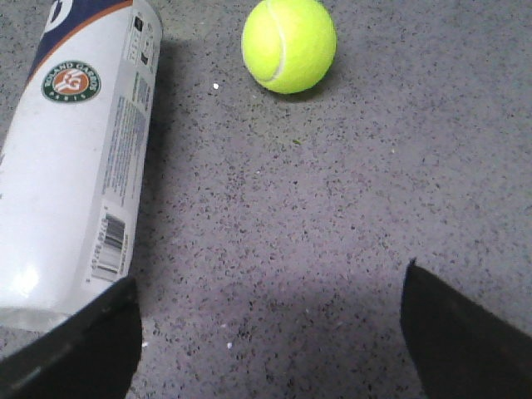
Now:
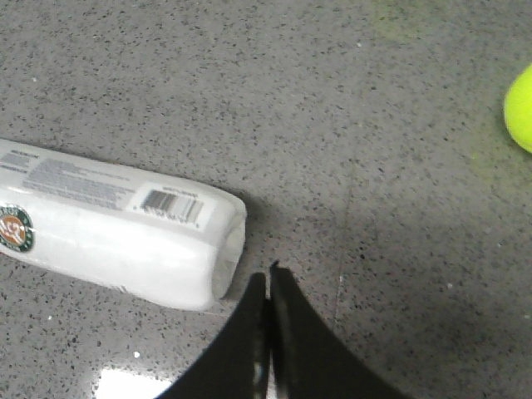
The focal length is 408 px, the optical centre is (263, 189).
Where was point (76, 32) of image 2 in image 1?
out of view
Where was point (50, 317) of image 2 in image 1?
out of view
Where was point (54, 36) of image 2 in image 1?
out of view
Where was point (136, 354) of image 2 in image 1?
out of view
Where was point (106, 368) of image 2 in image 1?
out of view
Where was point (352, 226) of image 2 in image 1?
hidden
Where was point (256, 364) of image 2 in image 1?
on the gripper
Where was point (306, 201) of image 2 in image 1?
hidden
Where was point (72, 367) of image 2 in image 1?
out of view
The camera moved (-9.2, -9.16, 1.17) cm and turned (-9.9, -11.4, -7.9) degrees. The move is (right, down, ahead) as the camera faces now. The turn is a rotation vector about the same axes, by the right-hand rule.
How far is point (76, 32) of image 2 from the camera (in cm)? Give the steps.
In image 1: out of view, so can't triangulate
Estimated depth ≈ 35.7 cm
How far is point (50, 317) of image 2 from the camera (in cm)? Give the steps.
In image 1: out of view, so can't triangulate
Estimated depth ≈ 27.6 cm
